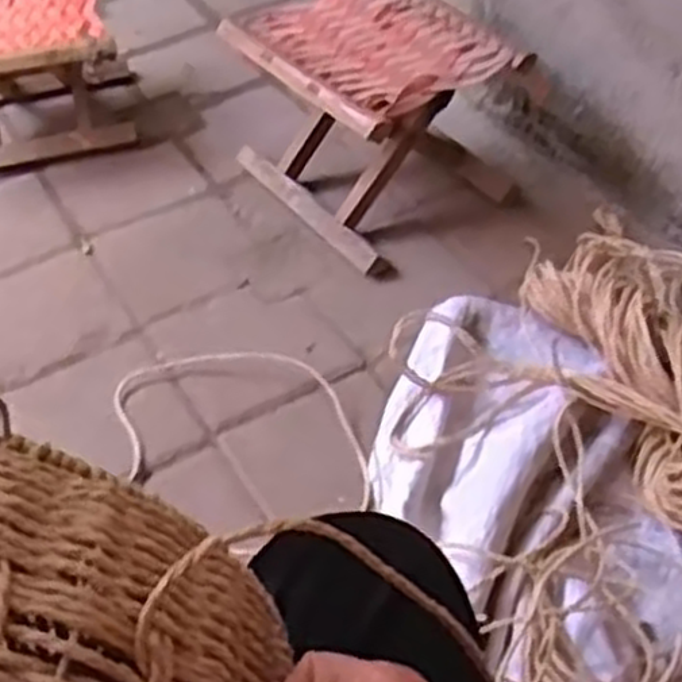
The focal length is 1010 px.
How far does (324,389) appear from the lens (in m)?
1.166

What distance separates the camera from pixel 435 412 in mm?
1106

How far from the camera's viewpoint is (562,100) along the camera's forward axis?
1389 mm

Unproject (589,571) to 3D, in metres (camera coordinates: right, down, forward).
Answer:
(0.234, 0.217, 0.960)

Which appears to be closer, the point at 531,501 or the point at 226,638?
the point at 226,638

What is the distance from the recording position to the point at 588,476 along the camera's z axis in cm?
105.9

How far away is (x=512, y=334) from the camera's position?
4.013 ft

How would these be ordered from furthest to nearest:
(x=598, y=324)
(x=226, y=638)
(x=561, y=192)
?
(x=561, y=192), (x=598, y=324), (x=226, y=638)

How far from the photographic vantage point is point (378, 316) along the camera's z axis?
1.260 m

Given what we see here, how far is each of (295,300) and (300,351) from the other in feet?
0.328

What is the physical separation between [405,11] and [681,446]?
0.672 m

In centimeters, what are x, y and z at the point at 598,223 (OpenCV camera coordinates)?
(34.4, -15.7, 134.6)

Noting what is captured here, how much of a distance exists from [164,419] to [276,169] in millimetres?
457

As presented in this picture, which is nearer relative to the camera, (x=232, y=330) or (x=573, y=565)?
(x=573, y=565)

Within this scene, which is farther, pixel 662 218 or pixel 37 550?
pixel 662 218

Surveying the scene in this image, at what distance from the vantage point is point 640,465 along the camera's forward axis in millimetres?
1072

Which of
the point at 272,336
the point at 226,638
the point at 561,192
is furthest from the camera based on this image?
the point at 561,192

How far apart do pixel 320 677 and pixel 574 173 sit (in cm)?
116.1

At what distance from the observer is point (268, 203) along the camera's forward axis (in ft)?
4.658

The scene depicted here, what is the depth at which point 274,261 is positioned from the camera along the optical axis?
134.5 cm

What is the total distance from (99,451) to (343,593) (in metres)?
0.705

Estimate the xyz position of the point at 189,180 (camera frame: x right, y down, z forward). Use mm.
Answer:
(-225, -239, 1484)

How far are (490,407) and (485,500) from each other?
17.8cm
